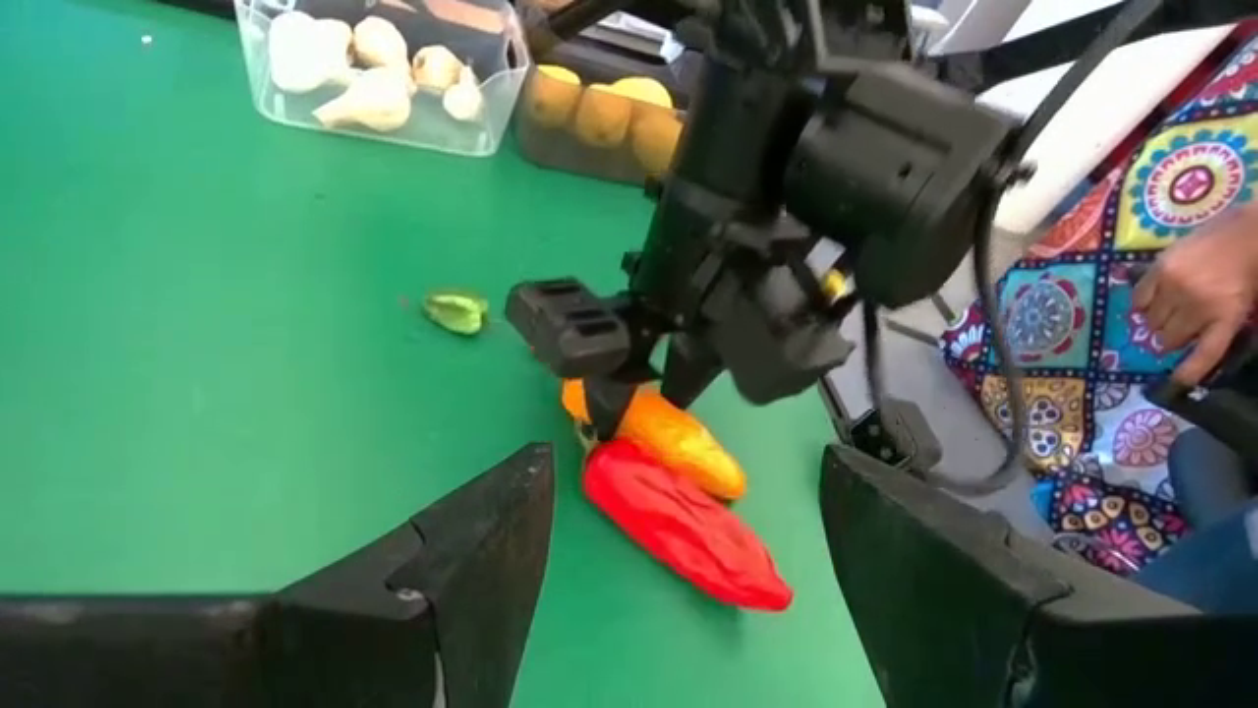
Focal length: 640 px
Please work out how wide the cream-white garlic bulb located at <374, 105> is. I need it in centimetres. Roughly 5.2cm
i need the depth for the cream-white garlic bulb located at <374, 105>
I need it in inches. Roughly 18.5in
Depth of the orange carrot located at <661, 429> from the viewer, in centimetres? Roughly 35.5cm
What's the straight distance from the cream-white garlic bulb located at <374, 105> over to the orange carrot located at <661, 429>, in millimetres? Roughly 329mm
